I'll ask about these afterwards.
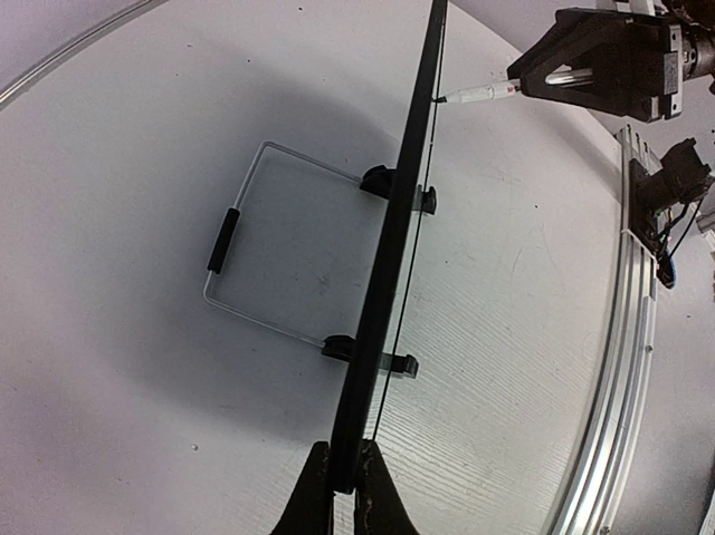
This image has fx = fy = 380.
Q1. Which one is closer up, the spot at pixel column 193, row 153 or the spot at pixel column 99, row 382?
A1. the spot at pixel column 99, row 382

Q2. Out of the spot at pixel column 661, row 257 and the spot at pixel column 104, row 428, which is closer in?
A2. the spot at pixel column 104, row 428

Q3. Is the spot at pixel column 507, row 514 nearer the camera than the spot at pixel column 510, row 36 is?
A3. yes

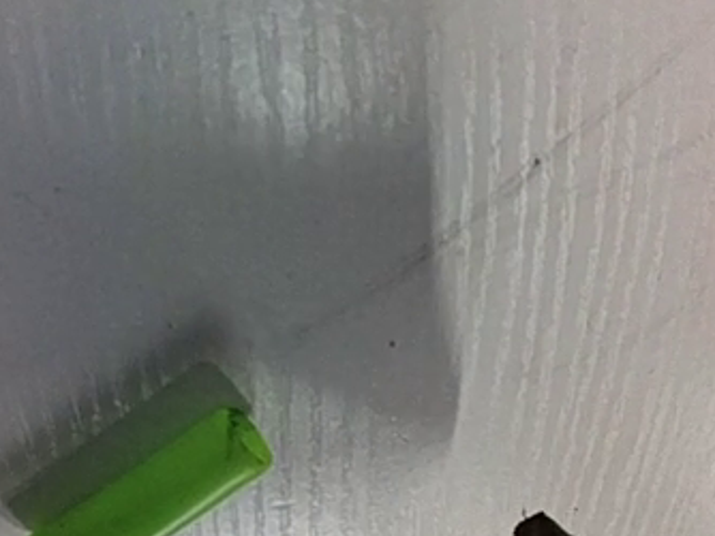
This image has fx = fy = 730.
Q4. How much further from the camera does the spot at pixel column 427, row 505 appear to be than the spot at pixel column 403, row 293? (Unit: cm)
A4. 2.4 cm

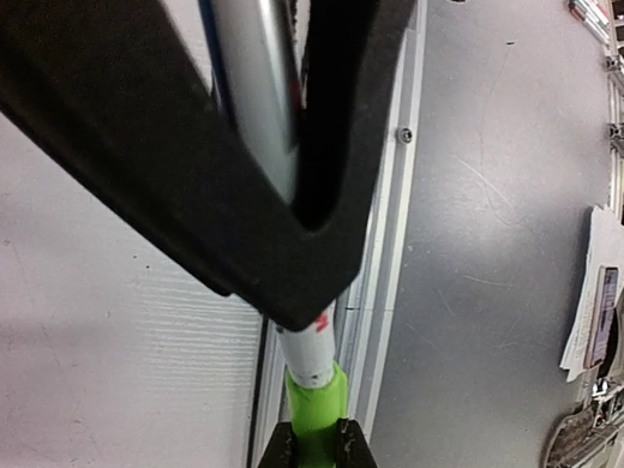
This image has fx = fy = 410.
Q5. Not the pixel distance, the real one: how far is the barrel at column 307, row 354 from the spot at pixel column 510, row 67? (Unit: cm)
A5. 39.2 cm

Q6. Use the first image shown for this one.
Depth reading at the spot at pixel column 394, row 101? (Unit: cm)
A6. 41.2 cm

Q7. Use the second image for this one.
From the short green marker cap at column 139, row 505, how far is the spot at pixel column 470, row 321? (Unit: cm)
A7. 5.4 cm

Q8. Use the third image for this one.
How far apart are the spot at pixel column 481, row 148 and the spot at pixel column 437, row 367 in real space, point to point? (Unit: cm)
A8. 19.0 cm

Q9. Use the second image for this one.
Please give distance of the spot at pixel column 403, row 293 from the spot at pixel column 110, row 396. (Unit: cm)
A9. 4.3 cm

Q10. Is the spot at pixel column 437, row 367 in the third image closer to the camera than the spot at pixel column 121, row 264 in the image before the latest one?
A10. no

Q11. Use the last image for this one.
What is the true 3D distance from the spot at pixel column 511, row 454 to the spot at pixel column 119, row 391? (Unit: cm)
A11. 43.9 cm

